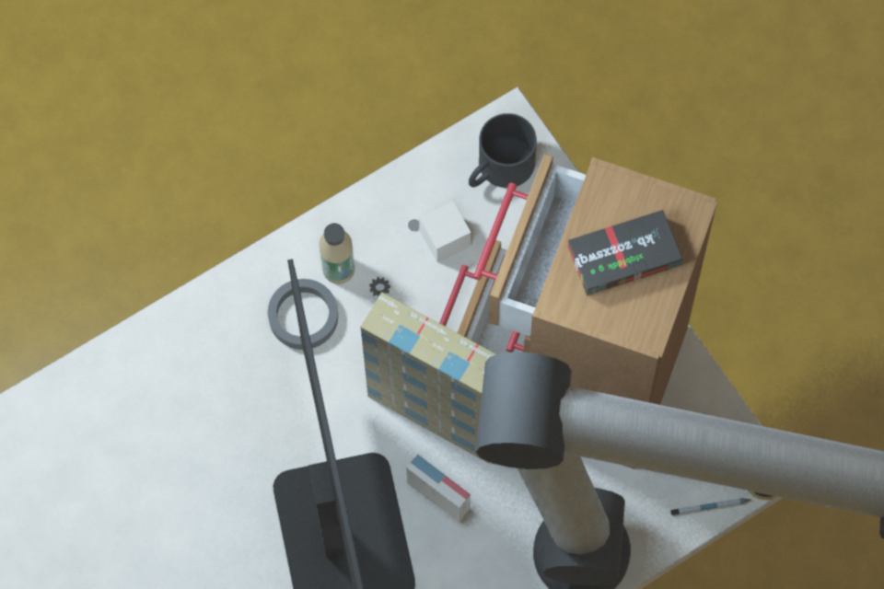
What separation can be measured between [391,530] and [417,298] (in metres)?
0.354

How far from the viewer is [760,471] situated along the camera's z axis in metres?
3.183

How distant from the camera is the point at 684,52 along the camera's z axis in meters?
5.051

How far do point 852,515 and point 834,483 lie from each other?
1.561m

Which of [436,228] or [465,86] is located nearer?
[436,228]

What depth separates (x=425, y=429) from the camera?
3.809 m

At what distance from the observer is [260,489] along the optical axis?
377.9 centimetres

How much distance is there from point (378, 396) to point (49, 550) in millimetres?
514

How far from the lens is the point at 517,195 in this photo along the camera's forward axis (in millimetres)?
3477

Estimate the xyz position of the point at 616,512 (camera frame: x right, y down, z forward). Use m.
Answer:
(0.238, 0.297, 3.630)

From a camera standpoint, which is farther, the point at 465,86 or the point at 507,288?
the point at 465,86

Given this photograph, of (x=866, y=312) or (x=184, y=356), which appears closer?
(x=184, y=356)

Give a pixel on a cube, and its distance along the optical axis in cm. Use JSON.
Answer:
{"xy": [445, 231], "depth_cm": 385.5}

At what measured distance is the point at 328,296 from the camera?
3.855m

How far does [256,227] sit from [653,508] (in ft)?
4.593

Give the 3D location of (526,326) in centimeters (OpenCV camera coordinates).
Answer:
(10.9, 4.1, 344.0)

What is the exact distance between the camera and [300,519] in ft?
12.313

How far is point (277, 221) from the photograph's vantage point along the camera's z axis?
4.937 m
